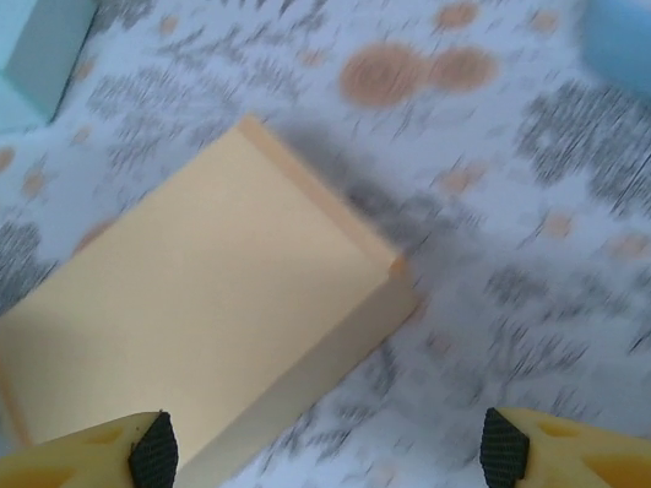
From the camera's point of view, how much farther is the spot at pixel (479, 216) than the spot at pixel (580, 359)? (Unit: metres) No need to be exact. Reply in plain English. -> I'd say 0.03 m.
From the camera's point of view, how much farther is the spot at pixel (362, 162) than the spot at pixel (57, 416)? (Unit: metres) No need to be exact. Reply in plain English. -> I'd say 0.06 m.
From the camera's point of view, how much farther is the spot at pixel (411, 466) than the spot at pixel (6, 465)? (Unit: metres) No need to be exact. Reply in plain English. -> I'd say 0.11 m.
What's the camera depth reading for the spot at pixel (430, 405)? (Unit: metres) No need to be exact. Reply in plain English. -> I'd say 0.19 m.
